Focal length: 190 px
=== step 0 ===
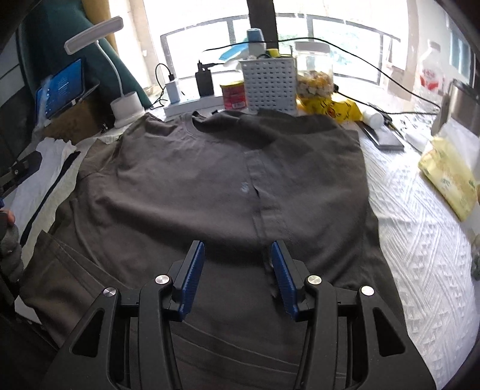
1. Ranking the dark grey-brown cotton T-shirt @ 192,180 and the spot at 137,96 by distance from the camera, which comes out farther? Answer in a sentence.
For the dark grey-brown cotton T-shirt @ 192,180 versus the spot at 137,96, the deeper object is the spot at 137,96.
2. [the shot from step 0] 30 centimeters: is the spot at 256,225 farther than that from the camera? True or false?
False.
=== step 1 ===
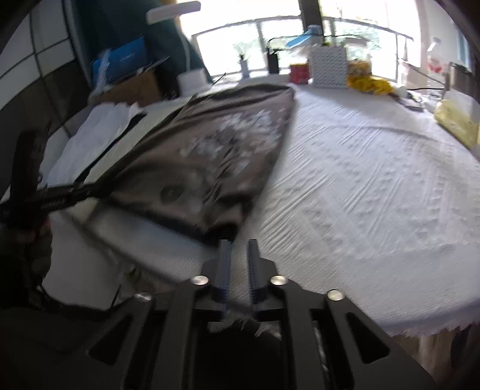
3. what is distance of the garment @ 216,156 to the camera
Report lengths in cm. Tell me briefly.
Measured from the camera, the garment @ 216,156 is 21.2 centimeters away.
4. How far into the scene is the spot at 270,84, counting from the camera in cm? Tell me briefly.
The spot at 270,84 sits 34.6 centimeters from the camera.
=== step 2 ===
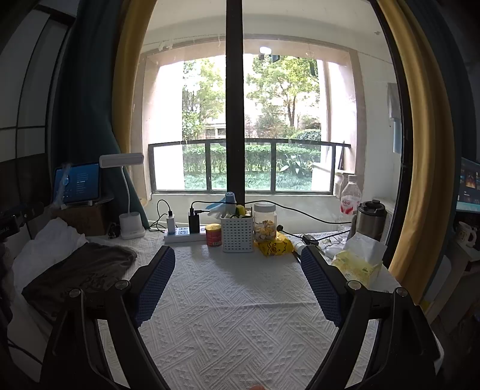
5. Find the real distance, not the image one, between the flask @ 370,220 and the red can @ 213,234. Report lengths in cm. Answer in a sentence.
The 3D distance between the flask @ 370,220 and the red can @ 213,234 comes to 45.3 centimeters.
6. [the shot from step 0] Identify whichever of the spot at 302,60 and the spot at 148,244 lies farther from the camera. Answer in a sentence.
Of the spot at 302,60 and the spot at 148,244, the more remote from the camera is the spot at 302,60.
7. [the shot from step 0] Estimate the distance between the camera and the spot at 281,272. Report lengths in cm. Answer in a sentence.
Measured from the camera, the spot at 281,272 is 9.1 centimeters away.
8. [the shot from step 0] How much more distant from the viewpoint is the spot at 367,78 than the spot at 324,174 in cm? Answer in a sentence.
The additional distance from the camera to the spot at 367,78, beyond the spot at 324,174, is 111.4 centimeters.
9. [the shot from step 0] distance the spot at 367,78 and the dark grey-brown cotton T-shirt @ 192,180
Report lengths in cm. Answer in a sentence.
A straight line from the spot at 367,78 to the dark grey-brown cotton T-shirt @ 192,180 would be 215.5 centimeters long.
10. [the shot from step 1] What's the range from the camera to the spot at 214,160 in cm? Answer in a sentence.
Along the camera's viewing axis, the spot at 214,160 is 20.7 centimeters out.
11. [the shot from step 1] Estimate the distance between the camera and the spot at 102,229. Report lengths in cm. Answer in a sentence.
From the lens, the spot at 102,229 is about 18.5 centimeters away.
